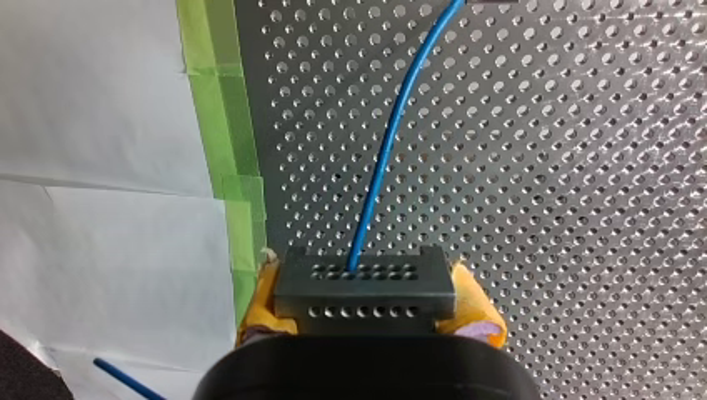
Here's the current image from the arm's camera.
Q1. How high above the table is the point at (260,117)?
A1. around 0.000 metres

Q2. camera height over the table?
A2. around 0.425 metres

